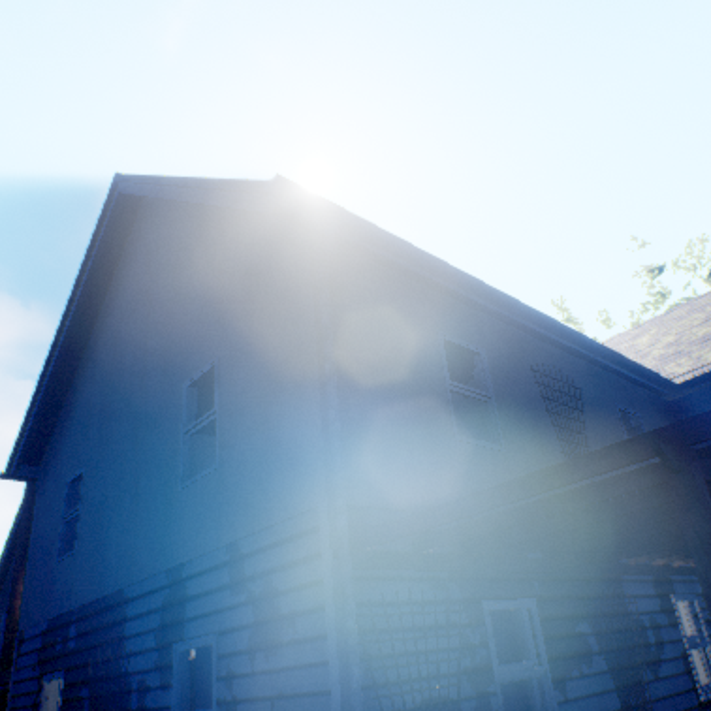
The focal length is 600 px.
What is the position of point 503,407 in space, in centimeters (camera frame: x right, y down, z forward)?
(211, 75, 846)

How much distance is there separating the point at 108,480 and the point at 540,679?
7525mm

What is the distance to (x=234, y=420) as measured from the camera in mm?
7491

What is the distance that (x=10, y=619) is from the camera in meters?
23.5

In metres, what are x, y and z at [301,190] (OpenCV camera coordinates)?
(-0.58, -1.78, 6.74)

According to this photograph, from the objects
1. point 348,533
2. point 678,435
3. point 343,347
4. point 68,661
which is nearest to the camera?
point 678,435

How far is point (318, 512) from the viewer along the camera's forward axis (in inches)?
226

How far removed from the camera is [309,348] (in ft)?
21.6

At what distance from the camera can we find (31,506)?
997 inches

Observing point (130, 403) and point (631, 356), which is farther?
point (631, 356)

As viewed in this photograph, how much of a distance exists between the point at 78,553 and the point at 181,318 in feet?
15.4

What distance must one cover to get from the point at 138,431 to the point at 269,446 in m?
4.04

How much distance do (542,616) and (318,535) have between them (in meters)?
3.34

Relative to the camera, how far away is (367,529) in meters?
5.87

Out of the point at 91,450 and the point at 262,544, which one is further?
the point at 91,450

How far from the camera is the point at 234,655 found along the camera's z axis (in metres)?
6.24

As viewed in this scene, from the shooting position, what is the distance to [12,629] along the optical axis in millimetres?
23068

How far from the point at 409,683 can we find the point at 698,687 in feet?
20.7

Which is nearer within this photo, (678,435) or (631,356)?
(678,435)

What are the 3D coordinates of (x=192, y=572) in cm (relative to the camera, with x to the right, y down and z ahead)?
(-199, 267, 735)

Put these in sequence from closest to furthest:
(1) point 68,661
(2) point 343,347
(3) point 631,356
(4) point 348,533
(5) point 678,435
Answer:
(5) point 678,435, (4) point 348,533, (2) point 343,347, (1) point 68,661, (3) point 631,356

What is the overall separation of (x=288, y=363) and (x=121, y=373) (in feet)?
18.3

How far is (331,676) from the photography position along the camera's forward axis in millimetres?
5016
